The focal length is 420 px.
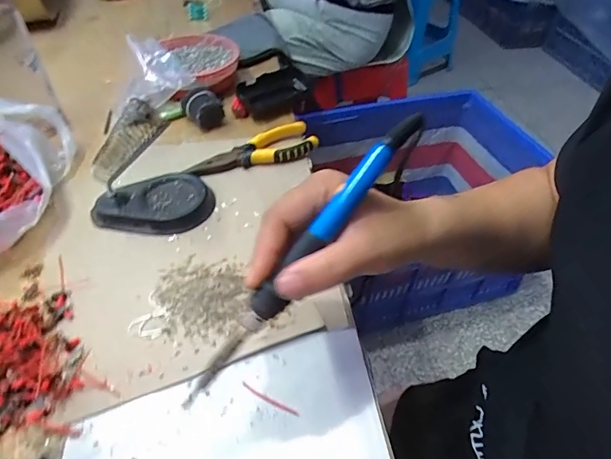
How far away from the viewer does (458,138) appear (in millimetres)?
1298

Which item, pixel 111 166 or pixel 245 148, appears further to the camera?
pixel 245 148

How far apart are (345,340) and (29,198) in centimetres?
32.9

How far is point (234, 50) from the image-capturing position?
2.087 feet

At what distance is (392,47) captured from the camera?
3.873 ft

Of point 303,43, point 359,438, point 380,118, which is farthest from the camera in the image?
point 380,118

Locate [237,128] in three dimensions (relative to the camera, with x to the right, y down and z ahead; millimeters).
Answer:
(-86, -129, 535)

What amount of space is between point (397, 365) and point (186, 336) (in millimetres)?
870

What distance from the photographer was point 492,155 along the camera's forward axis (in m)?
1.26

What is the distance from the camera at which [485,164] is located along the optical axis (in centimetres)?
128.9

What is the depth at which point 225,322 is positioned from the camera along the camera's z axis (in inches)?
13.32

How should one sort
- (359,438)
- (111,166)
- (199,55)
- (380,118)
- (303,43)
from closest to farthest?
1. (359,438)
2. (111,166)
3. (199,55)
4. (303,43)
5. (380,118)

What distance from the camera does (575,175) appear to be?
32.0 centimetres

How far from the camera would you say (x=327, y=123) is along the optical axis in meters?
1.12

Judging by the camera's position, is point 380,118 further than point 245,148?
Yes

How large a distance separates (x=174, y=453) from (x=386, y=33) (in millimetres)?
1120

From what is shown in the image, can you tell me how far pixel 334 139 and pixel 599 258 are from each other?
0.94 metres

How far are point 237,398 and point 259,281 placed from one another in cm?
11.7

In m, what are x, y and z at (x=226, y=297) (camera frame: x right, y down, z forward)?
(-0.067, 0.057, 0.357)

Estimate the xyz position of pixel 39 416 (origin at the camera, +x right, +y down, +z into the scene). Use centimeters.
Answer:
(-18.2, 12.9, 28.8)

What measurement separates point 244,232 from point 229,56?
334mm

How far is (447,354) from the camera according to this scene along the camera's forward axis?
1.10m

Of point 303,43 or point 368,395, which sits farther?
point 303,43
